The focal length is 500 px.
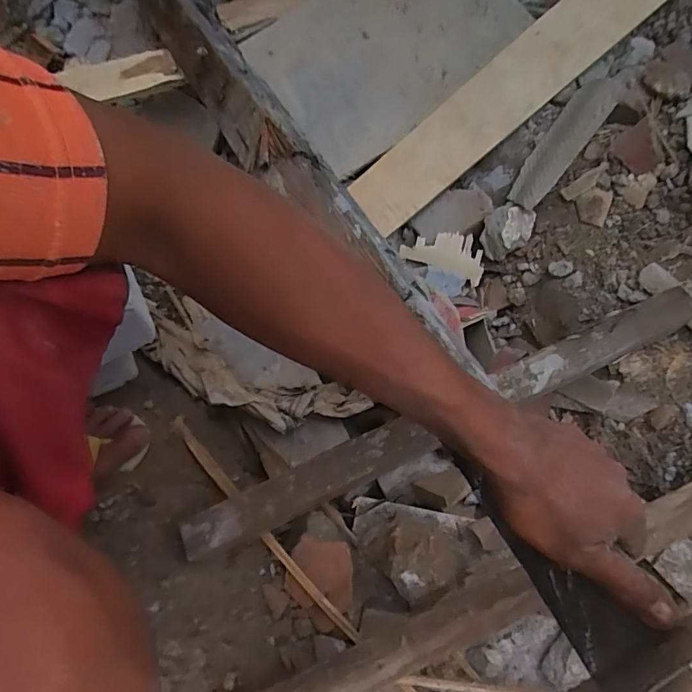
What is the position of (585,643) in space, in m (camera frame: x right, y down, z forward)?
(0.143, 0.178, 0.296)

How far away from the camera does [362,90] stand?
0.77 metres

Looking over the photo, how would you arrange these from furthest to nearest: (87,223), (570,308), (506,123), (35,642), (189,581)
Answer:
(506,123), (570,308), (189,581), (87,223), (35,642)

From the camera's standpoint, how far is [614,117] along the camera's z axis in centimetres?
69.5

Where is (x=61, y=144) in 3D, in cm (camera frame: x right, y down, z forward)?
(-9.6, -6.8, 16.7)

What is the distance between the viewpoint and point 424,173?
2.389 feet

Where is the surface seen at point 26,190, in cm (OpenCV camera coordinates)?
(-10.5, -5.1, 16.2)

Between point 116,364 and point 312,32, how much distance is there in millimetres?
607

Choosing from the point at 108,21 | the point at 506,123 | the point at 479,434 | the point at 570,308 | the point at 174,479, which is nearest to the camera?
the point at 479,434

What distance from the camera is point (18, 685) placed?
142 millimetres

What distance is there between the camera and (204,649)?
0.48 m

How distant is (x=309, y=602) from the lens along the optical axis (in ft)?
1.79

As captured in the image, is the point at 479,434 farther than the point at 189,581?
No

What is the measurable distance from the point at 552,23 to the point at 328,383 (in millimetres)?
636

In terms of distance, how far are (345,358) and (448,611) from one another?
0.32m

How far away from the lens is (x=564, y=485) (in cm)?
28.7

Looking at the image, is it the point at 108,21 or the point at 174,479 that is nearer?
the point at 174,479

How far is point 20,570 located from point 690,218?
0.75 m

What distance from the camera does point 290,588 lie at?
0.55 meters

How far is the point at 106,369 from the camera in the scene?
0.54m

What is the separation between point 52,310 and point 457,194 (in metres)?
0.64

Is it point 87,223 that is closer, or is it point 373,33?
point 87,223

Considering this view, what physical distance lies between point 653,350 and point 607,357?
107mm
